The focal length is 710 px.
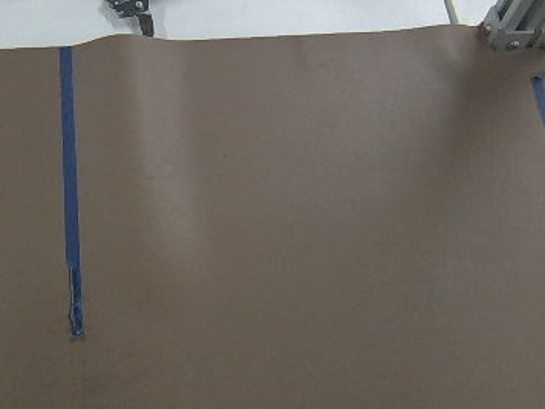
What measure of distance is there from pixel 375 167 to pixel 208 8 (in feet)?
1.00

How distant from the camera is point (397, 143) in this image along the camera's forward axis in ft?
1.94

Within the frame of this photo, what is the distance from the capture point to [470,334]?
52.1 centimetres

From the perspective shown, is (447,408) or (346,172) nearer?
(447,408)

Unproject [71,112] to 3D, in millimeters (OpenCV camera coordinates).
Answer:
(-162, -74, 568)

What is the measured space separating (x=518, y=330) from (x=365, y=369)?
12.0cm

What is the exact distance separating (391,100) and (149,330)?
0.28 meters

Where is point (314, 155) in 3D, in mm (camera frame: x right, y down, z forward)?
(33, -39, 577)

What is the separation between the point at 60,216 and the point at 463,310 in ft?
1.00

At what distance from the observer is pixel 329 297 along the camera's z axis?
521 millimetres

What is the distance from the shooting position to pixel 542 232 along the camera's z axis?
569mm

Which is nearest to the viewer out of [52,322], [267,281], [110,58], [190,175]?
[52,322]

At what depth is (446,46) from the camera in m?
0.64

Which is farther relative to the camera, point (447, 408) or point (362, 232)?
point (362, 232)

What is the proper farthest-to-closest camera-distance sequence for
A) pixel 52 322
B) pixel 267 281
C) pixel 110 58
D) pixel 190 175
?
1. pixel 110 58
2. pixel 190 175
3. pixel 267 281
4. pixel 52 322

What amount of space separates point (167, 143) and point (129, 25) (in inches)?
9.16

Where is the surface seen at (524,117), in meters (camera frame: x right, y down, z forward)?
(0.211, -0.073, 0.618)

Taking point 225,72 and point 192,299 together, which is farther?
point 225,72

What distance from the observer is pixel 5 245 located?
1.667 ft

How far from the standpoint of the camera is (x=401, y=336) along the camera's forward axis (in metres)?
0.51

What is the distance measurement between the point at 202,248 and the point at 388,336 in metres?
0.15

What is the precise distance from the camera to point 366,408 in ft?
1.60

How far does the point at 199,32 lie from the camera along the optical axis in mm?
754
